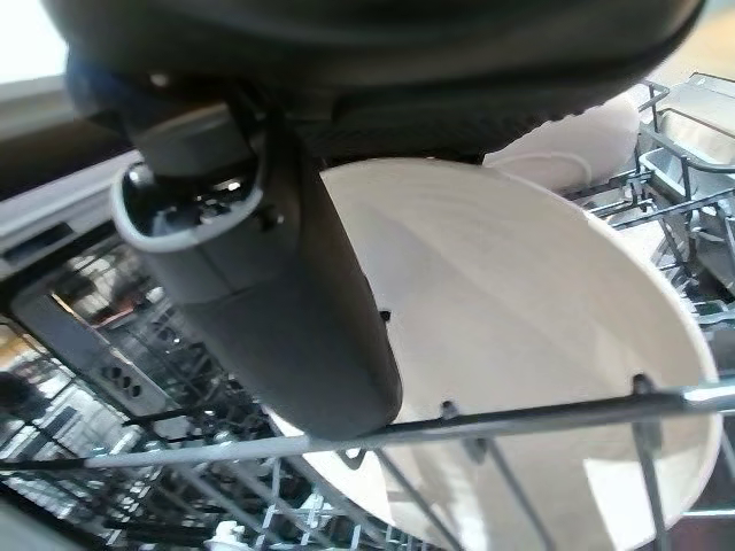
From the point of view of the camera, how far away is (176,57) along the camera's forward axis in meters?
0.05

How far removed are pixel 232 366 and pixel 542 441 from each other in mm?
139

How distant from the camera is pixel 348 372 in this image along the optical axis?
82mm

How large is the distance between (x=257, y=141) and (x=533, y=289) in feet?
0.34

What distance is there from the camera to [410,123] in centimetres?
7.0

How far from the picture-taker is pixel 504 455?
6.22 inches

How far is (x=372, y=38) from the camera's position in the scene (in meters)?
0.05

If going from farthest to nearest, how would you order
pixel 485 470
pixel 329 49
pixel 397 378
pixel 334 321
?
pixel 485 470 > pixel 397 378 > pixel 334 321 > pixel 329 49

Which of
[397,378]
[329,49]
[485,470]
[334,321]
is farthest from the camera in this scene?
[485,470]

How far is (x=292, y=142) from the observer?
0.06 m

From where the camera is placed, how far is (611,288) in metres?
0.10

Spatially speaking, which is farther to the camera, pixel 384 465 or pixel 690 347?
pixel 384 465

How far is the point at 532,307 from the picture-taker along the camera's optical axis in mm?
128

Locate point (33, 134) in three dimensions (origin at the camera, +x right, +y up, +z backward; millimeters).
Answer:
(-113, 52, -117)

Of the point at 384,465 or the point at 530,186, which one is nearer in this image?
the point at 530,186

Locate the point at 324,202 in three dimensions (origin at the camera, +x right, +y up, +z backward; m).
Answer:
(-0.008, 0.016, -0.065)

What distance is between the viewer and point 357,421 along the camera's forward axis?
9.5 centimetres

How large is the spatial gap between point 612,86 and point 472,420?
0.08 metres

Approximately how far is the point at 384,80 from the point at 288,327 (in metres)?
0.05

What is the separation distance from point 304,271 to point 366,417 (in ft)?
0.17

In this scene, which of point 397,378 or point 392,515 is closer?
point 397,378

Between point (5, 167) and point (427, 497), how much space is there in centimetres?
23.2

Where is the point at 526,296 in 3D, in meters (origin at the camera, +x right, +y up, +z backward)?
(0.058, -0.003, -0.125)
